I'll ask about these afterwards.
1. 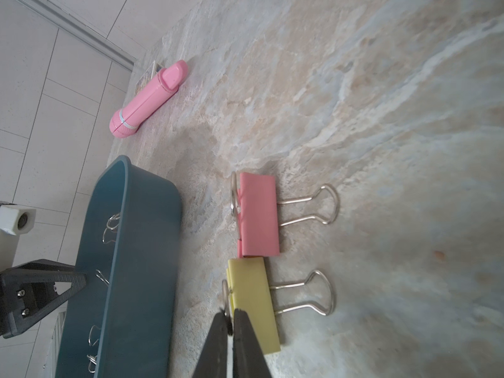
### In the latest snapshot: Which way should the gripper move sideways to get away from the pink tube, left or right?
Right.

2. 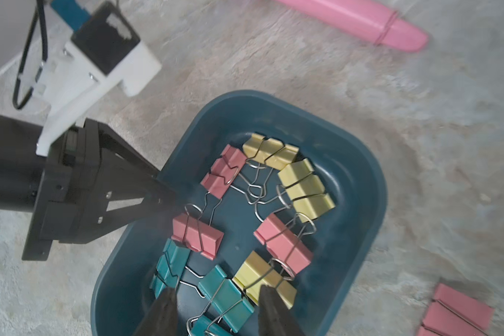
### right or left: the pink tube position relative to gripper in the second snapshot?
Right.

